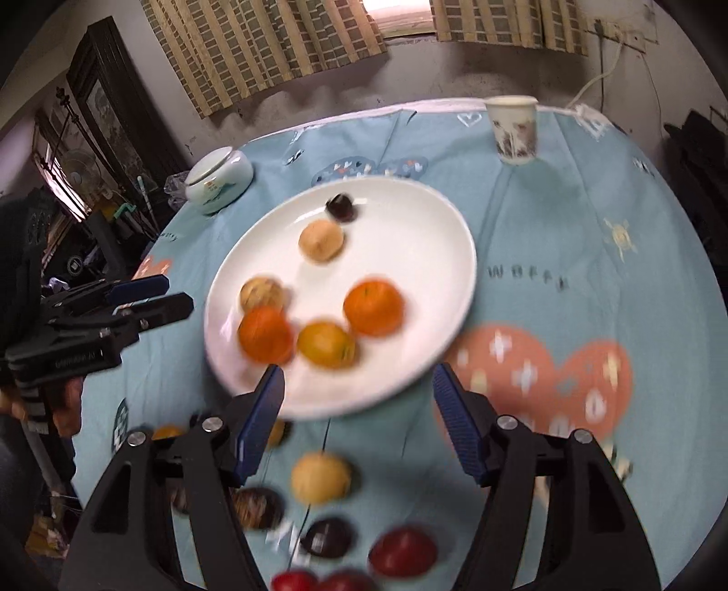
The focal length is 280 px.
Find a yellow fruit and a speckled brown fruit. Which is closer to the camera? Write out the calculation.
Yellow fruit: at (326, 344), depth ≈ 18.1 cm
Speckled brown fruit: at (262, 293), depth ≈ 22.9 cm
Depths: 18.1 < 22.9
Closer to the camera: yellow fruit
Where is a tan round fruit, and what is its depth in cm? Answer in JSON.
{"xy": [321, 240], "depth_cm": 25.6}
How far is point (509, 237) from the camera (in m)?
0.228
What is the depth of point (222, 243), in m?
0.363
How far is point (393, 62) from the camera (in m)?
0.702
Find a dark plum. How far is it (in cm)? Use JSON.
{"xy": [341, 207], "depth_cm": 28.4}
